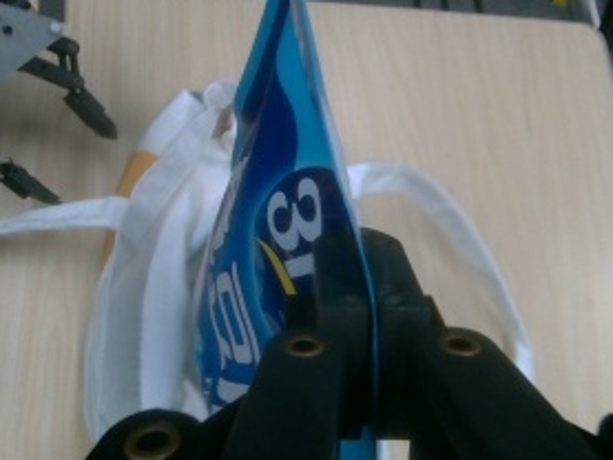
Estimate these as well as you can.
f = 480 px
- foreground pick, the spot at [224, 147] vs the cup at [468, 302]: no cup visible
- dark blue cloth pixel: no dark blue cloth in view
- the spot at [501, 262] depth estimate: 42.0 cm
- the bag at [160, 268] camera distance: 32.0 cm
